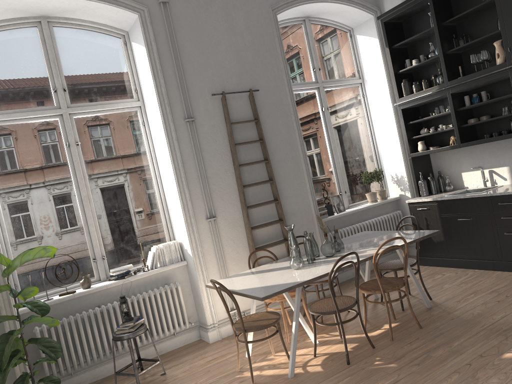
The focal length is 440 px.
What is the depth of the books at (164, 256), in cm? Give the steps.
Endpoints: (158, 245), (166, 265)
Real size: about 25.6 cm
Size in pixels = sqrt((166 - 158)^2 + (265 - 245)^2) = 22 px
Depth = focal length * real size / size in pixels = 440 * 25.6 / 22 = 512.0 cm
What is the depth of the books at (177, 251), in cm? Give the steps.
Endpoints: (173, 240), (179, 262)
Real size: about 26.1 cm
Size in pixels = sqrt((179 - 173)^2 + (262 - 240)^2) = 23 px
Depth = focal length * real size / size in pixels = 440 * 26.1 / 23 = 499.3 cm
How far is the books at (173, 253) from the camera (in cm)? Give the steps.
Endpoints: (171, 241), (176, 262)
Real size: about 25.9 cm
Size in pixels = sqrt((176 - 171)^2 + (262 - 241)^2) = 22 px
Depth = focal length * real size / size in pixels = 440 * 25.9 / 22 = 518.0 cm
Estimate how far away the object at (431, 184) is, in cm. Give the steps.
Endpoints: (428, 173), (433, 192)
Real size: about 28.5 cm
Size in pixels = sqrt((433 - 428)^2 + (192 - 173)^2) = 20 px
Depth = focal length * real size / size in pixels = 440 * 28.5 / 20 = 627.0 cm
